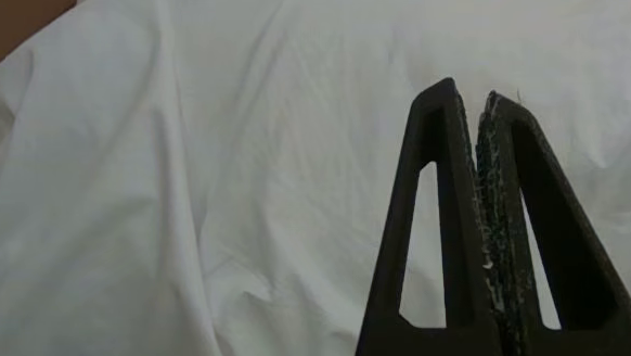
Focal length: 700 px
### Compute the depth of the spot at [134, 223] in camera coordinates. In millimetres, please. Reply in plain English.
The estimated depth of the spot at [134, 223] from the camera is 476 millimeters.

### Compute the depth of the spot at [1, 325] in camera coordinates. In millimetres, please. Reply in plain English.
The estimated depth of the spot at [1, 325] from the camera is 506 millimeters.

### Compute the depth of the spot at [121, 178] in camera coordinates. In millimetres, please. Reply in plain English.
The estimated depth of the spot at [121, 178] from the camera is 481 millimeters.

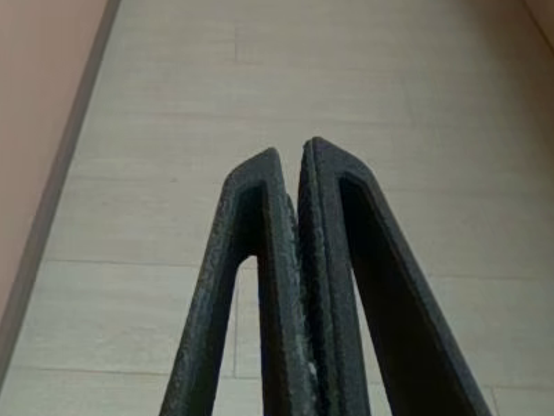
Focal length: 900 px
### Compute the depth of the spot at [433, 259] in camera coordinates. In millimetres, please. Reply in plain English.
The estimated depth of the spot at [433, 259] from the camera is 1194 millimeters.

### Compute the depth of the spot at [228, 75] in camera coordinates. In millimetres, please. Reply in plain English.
The estimated depth of the spot at [228, 75] from the camera is 1546 millimeters.

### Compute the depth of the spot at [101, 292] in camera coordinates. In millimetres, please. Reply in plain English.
The estimated depth of the spot at [101, 292] from the camera is 1083 millimeters.

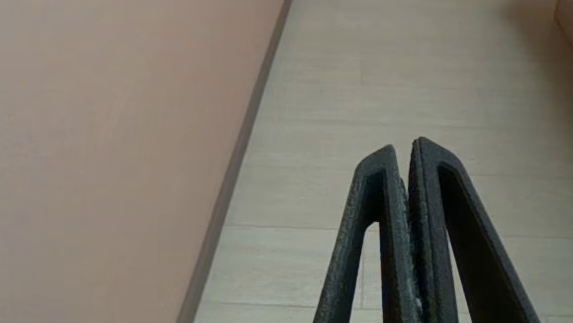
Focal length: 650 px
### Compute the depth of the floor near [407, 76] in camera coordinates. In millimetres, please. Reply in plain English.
The estimated depth of the floor near [407, 76] from the camera is 1612 millimeters.

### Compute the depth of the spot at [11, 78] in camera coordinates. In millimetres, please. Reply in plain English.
The estimated depth of the spot at [11, 78] from the camera is 491 millimeters.

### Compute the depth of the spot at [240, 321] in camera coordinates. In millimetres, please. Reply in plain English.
The estimated depth of the spot at [240, 321] from the camera is 965 millimeters.

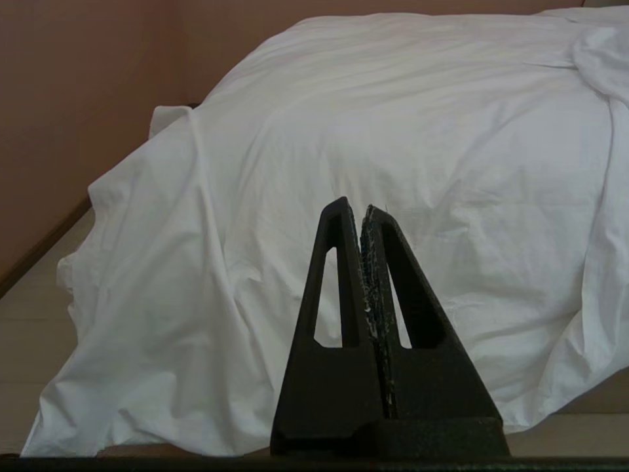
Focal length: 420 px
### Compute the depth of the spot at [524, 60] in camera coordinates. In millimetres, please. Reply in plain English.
The estimated depth of the spot at [524, 60] from the camera is 838 millimeters.

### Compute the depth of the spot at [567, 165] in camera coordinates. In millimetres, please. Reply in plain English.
The estimated depth of the spot at [567, 165] from the camera is 507 millimeters.

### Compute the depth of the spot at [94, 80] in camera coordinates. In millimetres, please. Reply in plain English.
The estimated depth of the spot at [94, 80] from the camera is 1555 millimeters.

